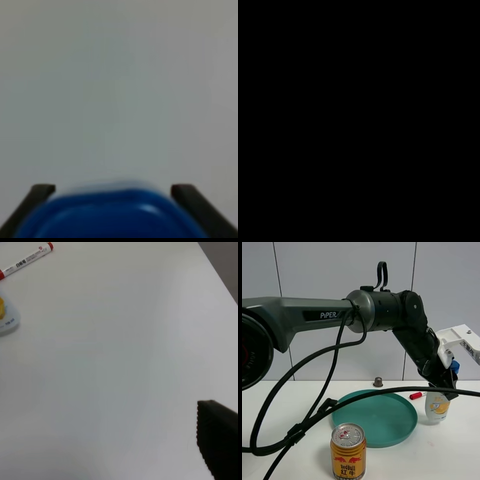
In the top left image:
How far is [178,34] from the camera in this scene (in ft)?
0.746

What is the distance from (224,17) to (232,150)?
73 millimetres

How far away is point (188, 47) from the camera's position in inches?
8.82

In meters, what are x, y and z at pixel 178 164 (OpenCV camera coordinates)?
(0.030, 0.023, 0.208)

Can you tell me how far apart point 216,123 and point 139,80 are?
0.046m

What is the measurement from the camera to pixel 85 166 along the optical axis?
0.215 meters

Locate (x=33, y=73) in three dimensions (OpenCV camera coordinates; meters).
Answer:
(-0.050, -0.026, 0.233)

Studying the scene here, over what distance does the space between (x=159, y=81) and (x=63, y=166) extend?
0.069m

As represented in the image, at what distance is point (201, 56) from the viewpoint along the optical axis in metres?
0.222

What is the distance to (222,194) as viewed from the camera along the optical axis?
203 mm

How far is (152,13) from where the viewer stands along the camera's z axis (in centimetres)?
23.4

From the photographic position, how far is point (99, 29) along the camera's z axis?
0.236m

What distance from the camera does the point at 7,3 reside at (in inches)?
9.87

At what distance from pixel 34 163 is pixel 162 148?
0.227ft

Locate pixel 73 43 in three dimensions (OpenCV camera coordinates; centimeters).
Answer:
(-2.6, -4.4, 23.5)

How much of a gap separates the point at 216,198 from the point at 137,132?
0.051m

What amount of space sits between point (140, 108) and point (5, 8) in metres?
0.109

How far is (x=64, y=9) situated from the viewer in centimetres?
24.3
